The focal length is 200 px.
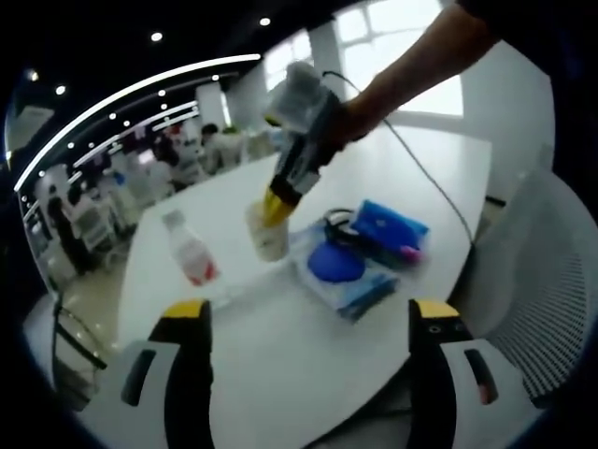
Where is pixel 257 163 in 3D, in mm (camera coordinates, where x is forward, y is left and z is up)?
(1119, 295, 339)

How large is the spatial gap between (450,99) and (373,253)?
244.1 centimetres

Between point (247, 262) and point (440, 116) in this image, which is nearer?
point (247, 262)

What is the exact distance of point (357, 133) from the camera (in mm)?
229

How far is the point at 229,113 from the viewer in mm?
5522

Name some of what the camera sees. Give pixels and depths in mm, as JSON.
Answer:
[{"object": "white table", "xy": [281, 374], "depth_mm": 187}, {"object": "blue pouch", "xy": [391, 227], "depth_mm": 327}, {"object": "cream paper cup", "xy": [268, 234], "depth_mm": 282}, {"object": "pale blue pack", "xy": [359, 291], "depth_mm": 274}]

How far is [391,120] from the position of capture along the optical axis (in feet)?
7.544

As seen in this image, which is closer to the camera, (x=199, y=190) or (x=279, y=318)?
(x=279, y=318)

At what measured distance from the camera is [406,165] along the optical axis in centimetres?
73.4

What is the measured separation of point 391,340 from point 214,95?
6251 millimetres

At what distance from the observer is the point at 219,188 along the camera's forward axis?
843mm

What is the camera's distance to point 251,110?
4675 mm

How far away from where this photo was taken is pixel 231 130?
321.2cm

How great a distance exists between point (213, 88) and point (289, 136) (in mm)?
6137

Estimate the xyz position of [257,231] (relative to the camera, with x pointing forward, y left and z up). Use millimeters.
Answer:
(282, 72, -16)

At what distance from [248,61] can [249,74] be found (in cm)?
41.9

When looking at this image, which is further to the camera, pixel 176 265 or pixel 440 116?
pixel 440 116

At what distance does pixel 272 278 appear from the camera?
33.7 centimetres
